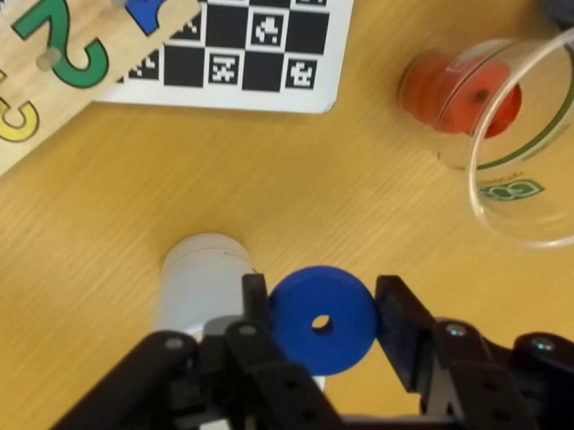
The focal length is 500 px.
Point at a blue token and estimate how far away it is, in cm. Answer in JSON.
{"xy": [323, 297], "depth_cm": 16.3}
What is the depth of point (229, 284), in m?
0.24
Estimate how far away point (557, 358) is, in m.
0.11
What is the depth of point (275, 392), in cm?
9.4
